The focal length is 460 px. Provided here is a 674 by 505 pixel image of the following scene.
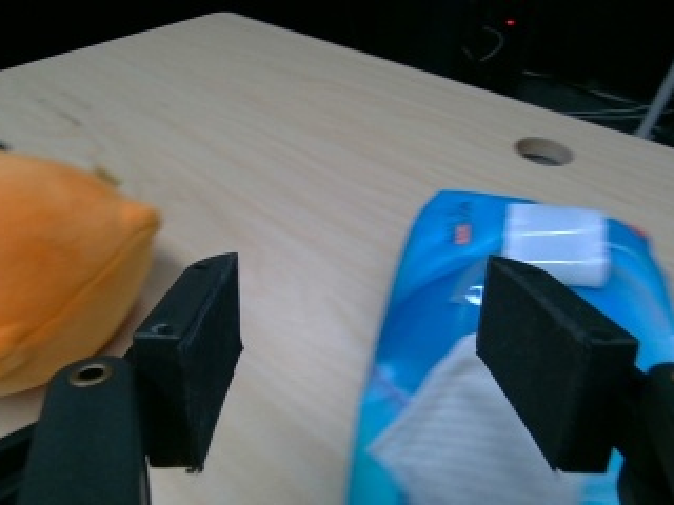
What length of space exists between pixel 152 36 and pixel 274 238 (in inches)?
18.13

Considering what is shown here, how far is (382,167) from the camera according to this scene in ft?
1.245

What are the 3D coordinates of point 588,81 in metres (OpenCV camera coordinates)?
(1.087, -0.743, 2.024)

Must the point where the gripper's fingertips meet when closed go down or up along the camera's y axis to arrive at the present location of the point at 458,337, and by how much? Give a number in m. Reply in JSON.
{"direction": "down", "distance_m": 0.024}

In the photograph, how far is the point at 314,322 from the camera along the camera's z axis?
260 mm

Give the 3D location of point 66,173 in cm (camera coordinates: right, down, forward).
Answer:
(-12.9, -3.8, 21.1)

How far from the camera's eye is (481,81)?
1.754m

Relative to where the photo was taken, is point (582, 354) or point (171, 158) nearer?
point (582, 354)

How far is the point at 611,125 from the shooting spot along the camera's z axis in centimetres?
182.4

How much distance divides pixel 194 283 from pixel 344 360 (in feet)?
0.557

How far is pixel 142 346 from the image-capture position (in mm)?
65

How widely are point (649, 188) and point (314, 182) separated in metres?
0.261

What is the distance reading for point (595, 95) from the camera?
201.4 cm

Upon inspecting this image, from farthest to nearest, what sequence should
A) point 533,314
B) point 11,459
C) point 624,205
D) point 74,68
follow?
1. point 74,68
2. point 624,205
3. point 533,314
4. point 11,459

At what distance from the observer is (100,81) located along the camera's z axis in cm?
50.2

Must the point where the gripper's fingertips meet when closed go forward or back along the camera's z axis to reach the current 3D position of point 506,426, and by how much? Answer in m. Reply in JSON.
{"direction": "forward", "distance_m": 0.034}

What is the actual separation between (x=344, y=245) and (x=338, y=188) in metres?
0.066

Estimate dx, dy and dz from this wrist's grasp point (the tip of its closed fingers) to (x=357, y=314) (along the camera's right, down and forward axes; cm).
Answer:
(0.8, 2.7, 15.3)

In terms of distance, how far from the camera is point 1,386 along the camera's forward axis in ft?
0.610

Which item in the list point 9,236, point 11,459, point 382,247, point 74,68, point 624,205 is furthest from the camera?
point 74,68

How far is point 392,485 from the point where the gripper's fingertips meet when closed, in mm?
81

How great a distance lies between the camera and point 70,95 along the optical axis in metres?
0.474

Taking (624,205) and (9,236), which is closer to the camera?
(9,236)

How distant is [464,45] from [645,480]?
1.756 m

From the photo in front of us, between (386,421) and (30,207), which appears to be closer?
(386,421)

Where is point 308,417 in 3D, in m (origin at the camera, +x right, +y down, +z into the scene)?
(-0.014, 0.079, 0.218)

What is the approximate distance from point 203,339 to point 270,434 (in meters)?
0.156
